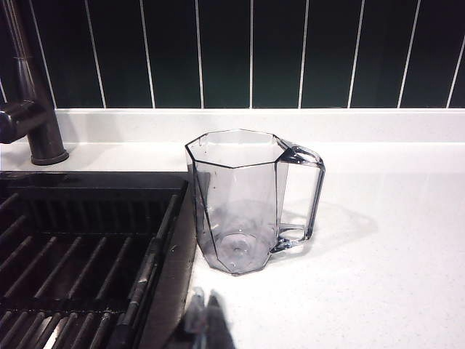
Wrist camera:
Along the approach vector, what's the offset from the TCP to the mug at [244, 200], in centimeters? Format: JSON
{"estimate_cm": 14.5}

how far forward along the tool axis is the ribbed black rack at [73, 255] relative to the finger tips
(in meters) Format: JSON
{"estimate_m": 0.214}

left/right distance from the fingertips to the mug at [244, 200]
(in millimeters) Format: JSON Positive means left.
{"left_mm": -12}

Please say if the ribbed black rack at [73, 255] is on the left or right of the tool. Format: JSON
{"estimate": "left"}

